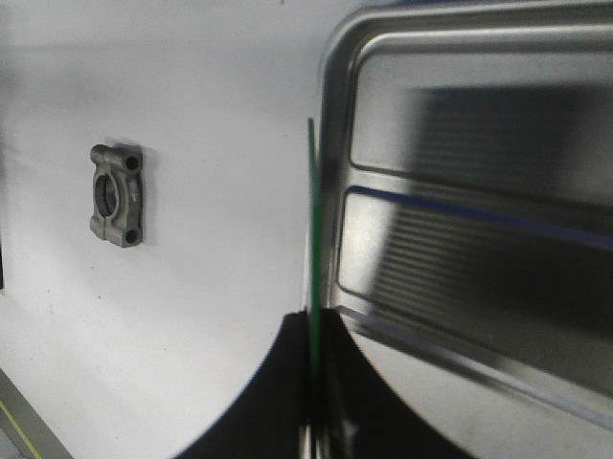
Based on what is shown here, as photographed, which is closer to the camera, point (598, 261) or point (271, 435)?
point (271, 435)

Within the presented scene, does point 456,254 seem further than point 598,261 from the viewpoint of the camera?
Yes

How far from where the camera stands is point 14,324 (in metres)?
0.447

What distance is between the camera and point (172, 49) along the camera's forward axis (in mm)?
222

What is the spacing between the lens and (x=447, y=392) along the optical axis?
144 mm

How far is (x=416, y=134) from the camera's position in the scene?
0.140 m

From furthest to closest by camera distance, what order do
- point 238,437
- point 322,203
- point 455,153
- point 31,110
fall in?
point 31,110
point 322,203
point 455,153
point 238,437

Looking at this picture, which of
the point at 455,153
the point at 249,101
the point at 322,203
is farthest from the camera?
the point at 249,101

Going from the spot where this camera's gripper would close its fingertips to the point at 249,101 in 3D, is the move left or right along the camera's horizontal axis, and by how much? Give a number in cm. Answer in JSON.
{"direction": "left", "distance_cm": 2.5}

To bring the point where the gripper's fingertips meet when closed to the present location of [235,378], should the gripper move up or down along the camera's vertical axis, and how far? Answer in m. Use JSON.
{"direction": "down", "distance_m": 0.043}

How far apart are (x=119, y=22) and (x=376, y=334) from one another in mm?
209

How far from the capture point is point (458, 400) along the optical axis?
0.465ft

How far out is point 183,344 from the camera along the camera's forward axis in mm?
248

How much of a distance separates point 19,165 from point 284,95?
0.303 meters

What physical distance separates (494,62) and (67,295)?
33.1 cm

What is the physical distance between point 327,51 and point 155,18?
0.392 feet

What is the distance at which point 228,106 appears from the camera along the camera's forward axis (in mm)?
200

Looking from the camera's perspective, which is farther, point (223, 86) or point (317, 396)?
point (223, 86)

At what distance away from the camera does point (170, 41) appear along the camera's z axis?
22.3cm

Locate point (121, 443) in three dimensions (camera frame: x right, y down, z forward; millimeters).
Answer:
(-121, 150, 317)

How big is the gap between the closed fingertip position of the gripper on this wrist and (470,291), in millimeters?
49

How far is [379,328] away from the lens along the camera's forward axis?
0.157 metres

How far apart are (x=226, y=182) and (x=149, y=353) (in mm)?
127

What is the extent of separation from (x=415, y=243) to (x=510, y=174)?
0.113ft

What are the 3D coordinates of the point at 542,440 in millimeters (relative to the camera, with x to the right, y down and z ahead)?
(64, 59, 127)

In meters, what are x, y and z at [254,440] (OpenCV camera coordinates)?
(-0.007, 0.031, 0.066)

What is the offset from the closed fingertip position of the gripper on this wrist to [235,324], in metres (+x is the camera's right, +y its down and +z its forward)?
(-0.034, 0.017, 0.099)
